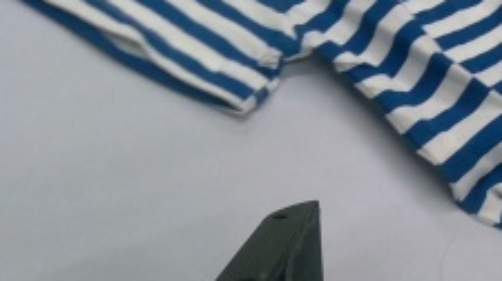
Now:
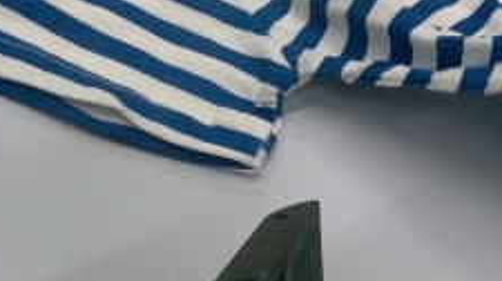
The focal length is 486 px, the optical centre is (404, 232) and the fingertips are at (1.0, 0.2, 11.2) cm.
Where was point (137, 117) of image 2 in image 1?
[154, 53]
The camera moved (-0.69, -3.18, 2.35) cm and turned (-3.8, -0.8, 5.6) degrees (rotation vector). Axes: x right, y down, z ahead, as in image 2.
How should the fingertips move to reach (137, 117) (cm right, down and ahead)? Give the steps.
In image 1: (154, 53)
Lens distortion: small
With the camera's turn undone = (154, 53) rotated by (3.8, 0.8, -5.6) degrees = (138, 43)
Disparity in y = 43 - 117 = -74 px
Pixels from centre = 43 - 232 = -189 px
Depth = (focal length * move down - pixels from centre * move ahead) / disparity = (486 * (-3.18) - (-189) * 2.35) / (-74) = (-1545.48 - (-444.15)) / (-74) = -1101.33 / (-74) = 14.9 cm
Right of the camera = (x - centre x) * depth / focal length = (137 - 404) * 14.9 / 486 = -8.2 cm
Down from the camera = (y - centre y) * depth / focal length = (117 - 232) * 14.9 / 486 = -3.5 cm
From the fingertips = (right, down, depth) - fingertips = (-8.2, -3.5, 14.9) - (1.0, 0.2, 11.2) = (-9.2, -3.7, 3.7) cm
Between the fingers? no
